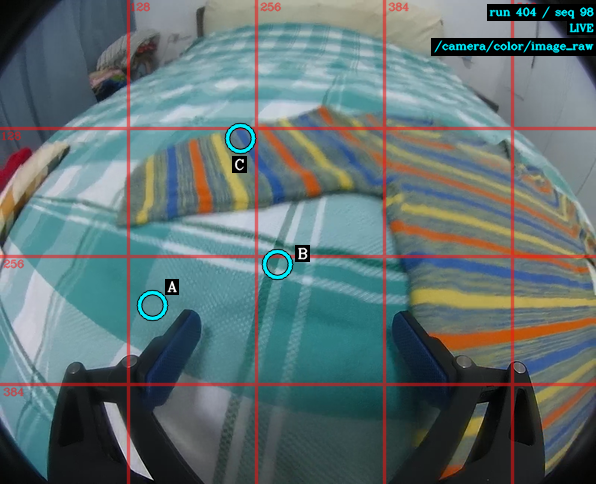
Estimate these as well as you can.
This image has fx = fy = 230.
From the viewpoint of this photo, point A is 4.7 inches away.
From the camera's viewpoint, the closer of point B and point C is point B.
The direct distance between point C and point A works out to 7.2 inches.
